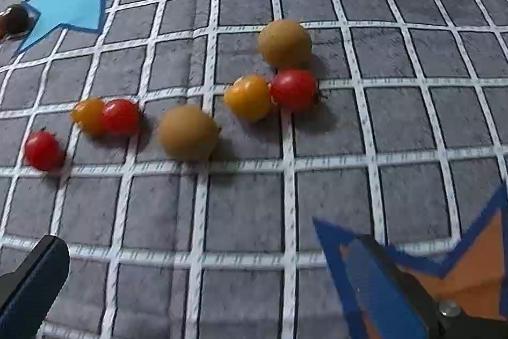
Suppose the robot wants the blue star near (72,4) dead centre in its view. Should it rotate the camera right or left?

left

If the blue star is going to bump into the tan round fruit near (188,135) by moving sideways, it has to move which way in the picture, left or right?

right

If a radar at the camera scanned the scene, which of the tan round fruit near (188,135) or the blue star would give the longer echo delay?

the blue star

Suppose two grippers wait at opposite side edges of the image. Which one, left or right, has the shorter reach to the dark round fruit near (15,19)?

left

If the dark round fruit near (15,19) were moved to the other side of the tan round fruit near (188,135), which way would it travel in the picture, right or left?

right

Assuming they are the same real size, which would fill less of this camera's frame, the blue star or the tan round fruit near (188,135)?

the blue star

